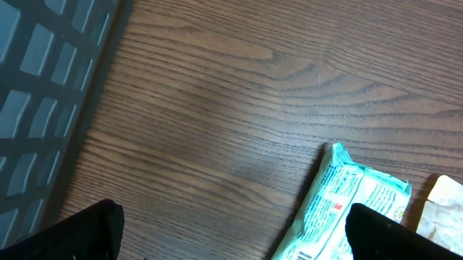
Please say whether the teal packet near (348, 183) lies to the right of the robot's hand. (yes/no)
Yes
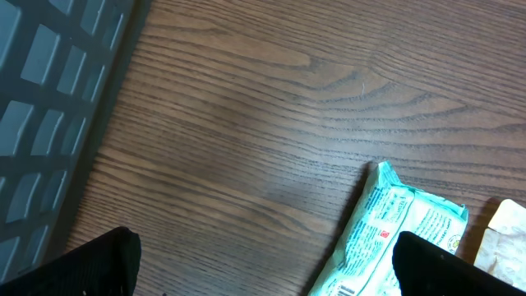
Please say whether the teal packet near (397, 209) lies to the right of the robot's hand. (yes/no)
Yes
